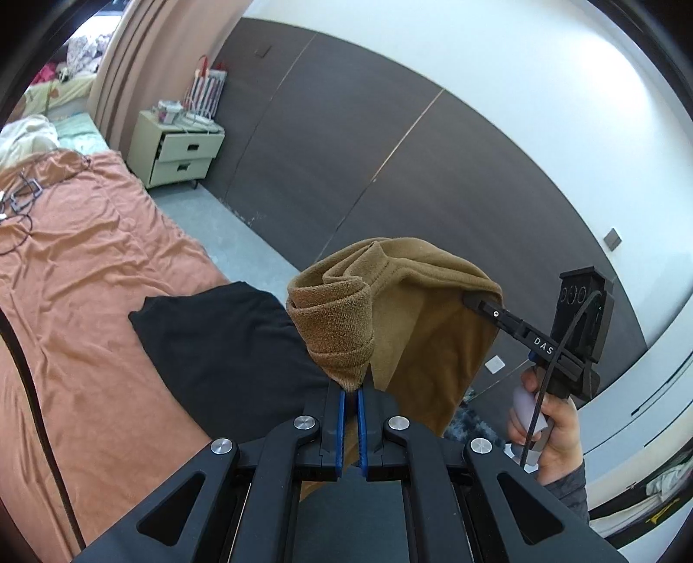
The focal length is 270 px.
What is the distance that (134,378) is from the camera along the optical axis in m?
0.29

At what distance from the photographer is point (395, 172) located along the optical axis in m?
1.02

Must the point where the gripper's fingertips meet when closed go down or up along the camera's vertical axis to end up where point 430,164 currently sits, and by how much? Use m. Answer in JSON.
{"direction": "up", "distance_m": 0.586}

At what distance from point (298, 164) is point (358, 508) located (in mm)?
1332

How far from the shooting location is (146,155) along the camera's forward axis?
885 millimetres

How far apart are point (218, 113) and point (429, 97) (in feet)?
3.72

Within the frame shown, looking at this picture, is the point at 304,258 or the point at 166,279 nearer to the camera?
the point at 166,279

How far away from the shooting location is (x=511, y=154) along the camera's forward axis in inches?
32.00

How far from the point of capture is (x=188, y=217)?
3.870ft

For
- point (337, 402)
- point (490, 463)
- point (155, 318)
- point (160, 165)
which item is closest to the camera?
point (490, 463)

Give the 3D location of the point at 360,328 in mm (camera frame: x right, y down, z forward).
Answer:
(5, 11, 104)

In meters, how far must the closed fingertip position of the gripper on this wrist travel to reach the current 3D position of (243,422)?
0.28

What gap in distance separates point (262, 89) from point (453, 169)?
39.86 inches

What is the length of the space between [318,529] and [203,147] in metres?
1.61

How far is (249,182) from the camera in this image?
1273 mm

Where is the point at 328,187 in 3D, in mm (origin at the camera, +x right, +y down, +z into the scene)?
(-87, -512, 1152)

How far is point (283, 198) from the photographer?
1257mm

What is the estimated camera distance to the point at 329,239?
1276mm

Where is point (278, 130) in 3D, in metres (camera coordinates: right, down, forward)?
(-0.339, -0.824, 1.084)

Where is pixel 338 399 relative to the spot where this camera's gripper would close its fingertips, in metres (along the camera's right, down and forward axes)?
(-0.003, 0.002, -0.036)

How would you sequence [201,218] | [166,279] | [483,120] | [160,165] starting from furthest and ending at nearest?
[201,218], [160,165], [483,120], [166,279]

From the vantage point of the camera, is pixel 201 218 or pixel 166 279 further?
pixel 201 218

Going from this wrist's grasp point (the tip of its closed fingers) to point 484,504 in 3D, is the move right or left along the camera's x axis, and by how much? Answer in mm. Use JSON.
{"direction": "right", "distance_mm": 34}

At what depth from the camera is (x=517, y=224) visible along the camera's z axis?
93.1 cm

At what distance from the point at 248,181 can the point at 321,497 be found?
4.654 feet

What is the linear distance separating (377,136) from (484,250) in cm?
66.4
